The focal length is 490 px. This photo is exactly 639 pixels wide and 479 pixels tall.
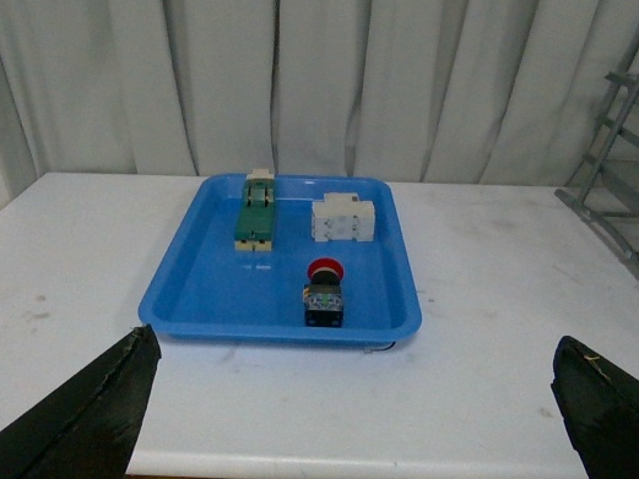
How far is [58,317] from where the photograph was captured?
48.1cm

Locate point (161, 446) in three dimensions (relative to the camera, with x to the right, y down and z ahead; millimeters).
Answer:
(-119, 156, 368)

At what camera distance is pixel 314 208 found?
0.61 metres

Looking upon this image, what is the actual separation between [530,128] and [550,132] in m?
0.03

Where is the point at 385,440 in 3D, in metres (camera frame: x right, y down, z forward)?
(0.051, 0.155, 0.380)

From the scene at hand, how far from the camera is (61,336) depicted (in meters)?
0.46

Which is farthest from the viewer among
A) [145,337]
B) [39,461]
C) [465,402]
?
[465,402]

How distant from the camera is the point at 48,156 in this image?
2.387 feet

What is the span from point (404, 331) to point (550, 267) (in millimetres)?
250

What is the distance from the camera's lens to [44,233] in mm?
610

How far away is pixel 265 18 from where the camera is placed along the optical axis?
601mm

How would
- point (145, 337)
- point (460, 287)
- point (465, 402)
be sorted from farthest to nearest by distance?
point (460, 287), point (465, 402), point (145, 337)

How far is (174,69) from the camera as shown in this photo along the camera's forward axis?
0.65 m

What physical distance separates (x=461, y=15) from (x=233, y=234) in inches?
15.62

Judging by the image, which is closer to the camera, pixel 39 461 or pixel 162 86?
pixel 39 461

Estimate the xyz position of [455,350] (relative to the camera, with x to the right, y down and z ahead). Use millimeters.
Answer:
(127, 104, 464)

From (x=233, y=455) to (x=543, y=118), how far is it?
0.59m

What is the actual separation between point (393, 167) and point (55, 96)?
0.49 m

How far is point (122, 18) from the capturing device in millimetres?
602

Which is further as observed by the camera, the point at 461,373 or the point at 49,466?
the point at 461,373

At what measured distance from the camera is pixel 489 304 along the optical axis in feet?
1.72

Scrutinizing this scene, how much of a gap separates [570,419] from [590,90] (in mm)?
691

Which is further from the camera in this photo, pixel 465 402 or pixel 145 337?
pixel 465 402
